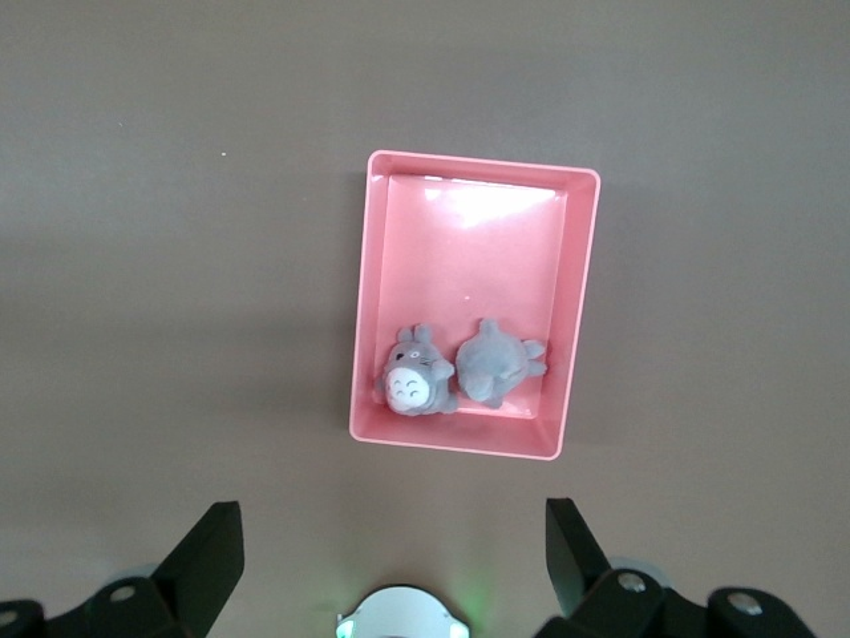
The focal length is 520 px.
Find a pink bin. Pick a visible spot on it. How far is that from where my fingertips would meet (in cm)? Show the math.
Where the fingertips would meet: at (394, 508), depth ≈ 16.4 cm
Pink bin: at (464, 251), depth ≈ 64.2 cm
Forward = object depth - fingertip depth = 64.2 - 16.4 = 47.8 cm
Right of the fingertips ≈ 5.6 cm
Down from the fingertips ≈ -14.6 cm
Total distance = sqrt(forward^2 + right^2 + down^2) = sqrt(47.8^2 + 5.6^2 + (-14.6)^2) = 50.3 cm
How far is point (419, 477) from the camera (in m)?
0.703
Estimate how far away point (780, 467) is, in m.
0.672
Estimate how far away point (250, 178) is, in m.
0.638
